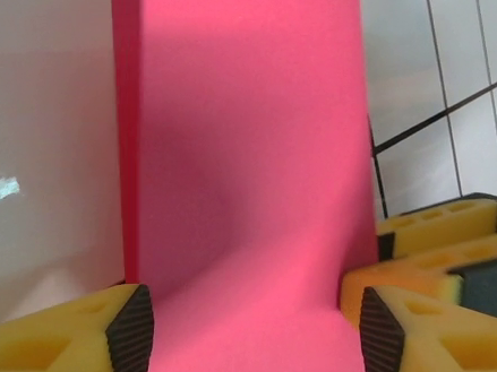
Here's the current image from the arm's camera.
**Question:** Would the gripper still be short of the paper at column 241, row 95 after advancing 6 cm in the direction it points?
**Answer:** no

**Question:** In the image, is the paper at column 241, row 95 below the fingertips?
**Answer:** no

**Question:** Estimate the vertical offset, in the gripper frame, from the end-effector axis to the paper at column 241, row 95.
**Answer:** 3.1 cm up

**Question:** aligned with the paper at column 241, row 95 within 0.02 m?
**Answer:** no

